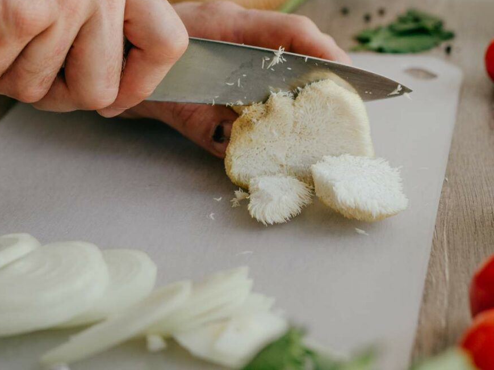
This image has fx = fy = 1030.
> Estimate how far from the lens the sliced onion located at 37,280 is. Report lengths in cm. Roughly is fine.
Looking through the camera, the sliced onion located at 37,280 is about 51cm away.
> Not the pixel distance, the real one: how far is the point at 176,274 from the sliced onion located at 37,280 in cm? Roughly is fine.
The segment joining the point at 176,274 and the sliced onion located at 37,280 has a length of 8cm.
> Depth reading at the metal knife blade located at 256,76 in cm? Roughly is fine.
The scene depth at the metal knife blade located at 256,76 is 62cm.
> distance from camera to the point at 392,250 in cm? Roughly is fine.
The distance from the camera to the point at 392,250 is 55cm.
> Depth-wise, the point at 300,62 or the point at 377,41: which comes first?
Out of the point at 300,62 and the point at 377,41, closest to the camera is the point at 300,62.
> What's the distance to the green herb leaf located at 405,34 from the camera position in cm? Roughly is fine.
The distance from the camera to the green herb leaf located at 405,34 comes out to 80cm.
